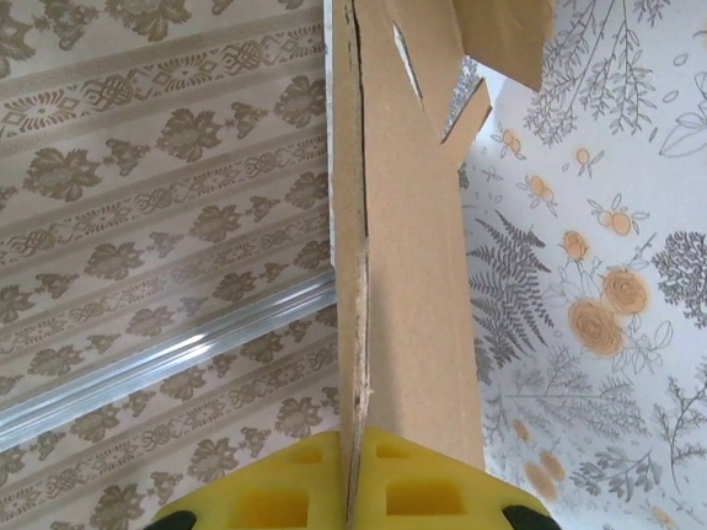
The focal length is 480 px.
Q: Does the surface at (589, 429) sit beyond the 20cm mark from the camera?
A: yes
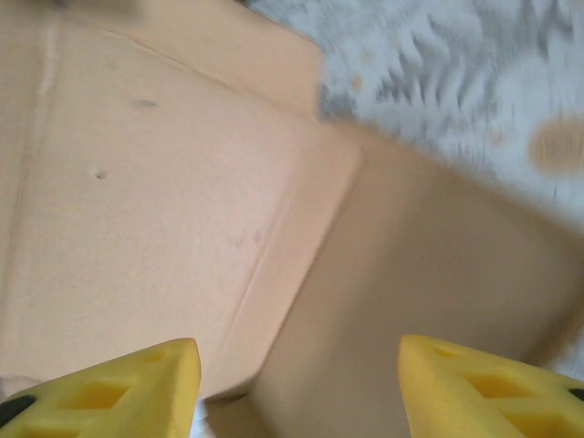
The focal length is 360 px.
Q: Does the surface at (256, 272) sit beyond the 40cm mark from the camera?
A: no
